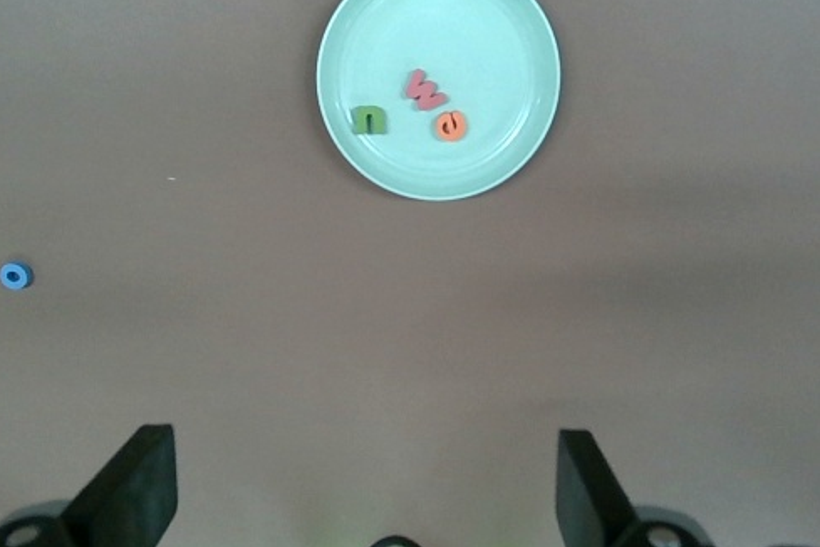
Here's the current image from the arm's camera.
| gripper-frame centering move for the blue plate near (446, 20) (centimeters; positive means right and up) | [4.1, 16.9] |
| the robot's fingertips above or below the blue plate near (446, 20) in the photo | below |
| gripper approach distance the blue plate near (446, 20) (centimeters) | 39.2 |
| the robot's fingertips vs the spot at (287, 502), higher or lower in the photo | higher |
